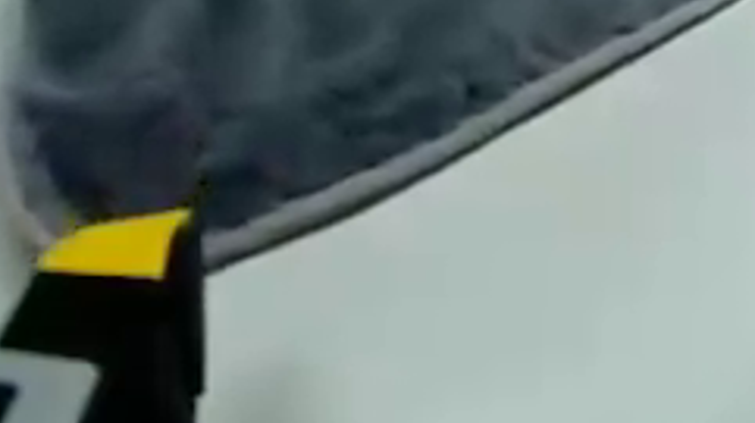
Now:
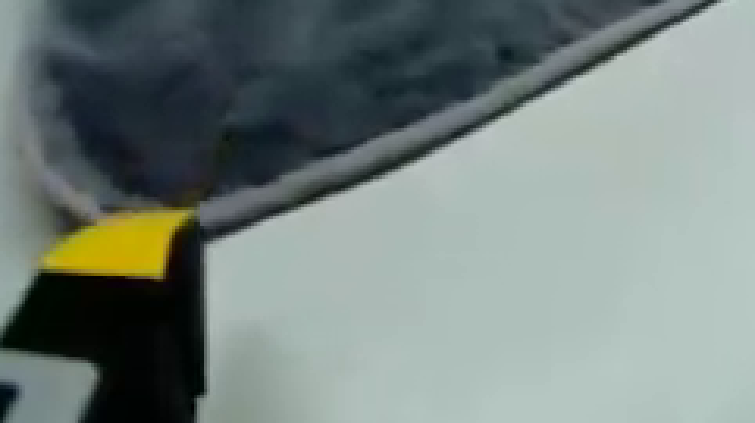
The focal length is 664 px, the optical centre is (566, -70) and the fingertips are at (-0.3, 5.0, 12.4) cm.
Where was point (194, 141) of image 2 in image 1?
[170, 185]
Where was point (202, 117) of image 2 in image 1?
[177, 157]
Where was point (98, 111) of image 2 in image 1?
[74, 152]
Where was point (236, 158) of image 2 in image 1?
[209, 204]
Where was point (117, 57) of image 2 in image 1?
[93, 96]
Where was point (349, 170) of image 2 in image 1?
[326, 209]
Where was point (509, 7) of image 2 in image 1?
[480, 42]
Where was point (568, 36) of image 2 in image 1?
[536, 71]
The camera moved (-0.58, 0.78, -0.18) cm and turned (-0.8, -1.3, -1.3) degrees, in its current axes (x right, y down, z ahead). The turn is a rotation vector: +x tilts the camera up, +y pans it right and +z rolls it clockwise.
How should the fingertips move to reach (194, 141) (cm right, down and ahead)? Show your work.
Same point in image 1: (170, 185)
Lens distortion: too large to triangulate
Depth by eye ≈ 16.7 cm
Right of the camera ≈ -11.0 cm
Down from the camera ≈ 6.2 cm
Offset = (right, down, depth) - fingertips = (-11.0, 6.2, 16.7) - (-0.3, 5.0, 12.4) = (-10.7, 1.2, 4.3) cm
Between the fingers? no
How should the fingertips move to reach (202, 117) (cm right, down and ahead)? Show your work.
Same point in image 1: (177, 157)
Lens distortion: too large to triangulate
Depth by eye ≈ 17.7 cm
Right of the camera ≈ -11.2 cm
Down from the camera ≈ 5.8 cm
Offset = (right, down, depth) - fingertips = (-11.2, 5.8, 17.7) - (-0.3, 5.0, 12.4) = (-10.9, 0.8, 5.3) cm
Between the fingers? no
